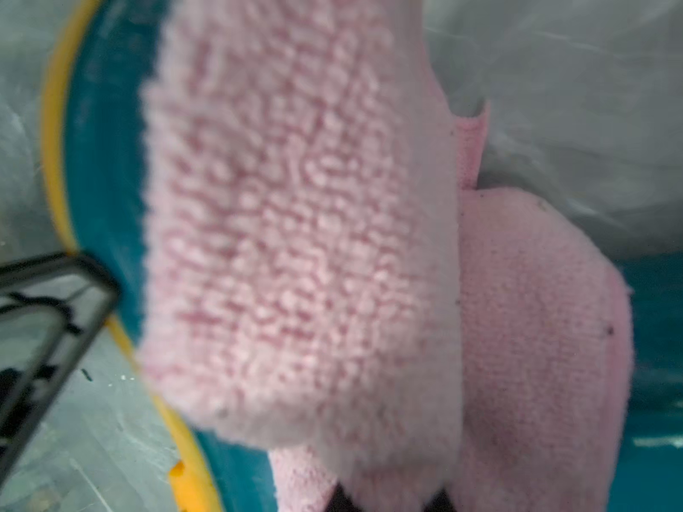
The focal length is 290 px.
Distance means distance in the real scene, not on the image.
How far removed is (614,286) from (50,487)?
51.4 cm

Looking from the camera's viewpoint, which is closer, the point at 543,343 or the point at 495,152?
the point at 543,343

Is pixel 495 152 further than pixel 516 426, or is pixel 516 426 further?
pixel 495 152

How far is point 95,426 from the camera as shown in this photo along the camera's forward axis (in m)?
0.293

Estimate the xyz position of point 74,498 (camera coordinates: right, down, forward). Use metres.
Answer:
(-0.260, 0.223, 0.327)

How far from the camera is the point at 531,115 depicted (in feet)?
0.336

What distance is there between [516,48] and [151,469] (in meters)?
0.362

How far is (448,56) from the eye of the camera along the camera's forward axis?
0.114 metres

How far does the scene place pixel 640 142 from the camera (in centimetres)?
8.8

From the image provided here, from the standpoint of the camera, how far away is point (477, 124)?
10.8 cm

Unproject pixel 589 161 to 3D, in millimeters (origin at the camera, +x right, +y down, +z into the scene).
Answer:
(92, -33, 95)

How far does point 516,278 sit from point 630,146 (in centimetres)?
6.5

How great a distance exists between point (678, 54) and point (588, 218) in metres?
0.056

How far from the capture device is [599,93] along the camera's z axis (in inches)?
3.61

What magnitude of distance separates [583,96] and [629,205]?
41mm

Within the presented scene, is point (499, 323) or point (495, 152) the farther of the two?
point (495, 152)

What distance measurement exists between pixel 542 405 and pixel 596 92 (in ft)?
0.339

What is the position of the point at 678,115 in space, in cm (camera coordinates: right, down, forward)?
(11.4, -4.5, 8.2)

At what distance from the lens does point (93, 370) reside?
278mm

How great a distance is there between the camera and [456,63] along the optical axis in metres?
0.112

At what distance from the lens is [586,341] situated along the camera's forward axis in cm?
7.7
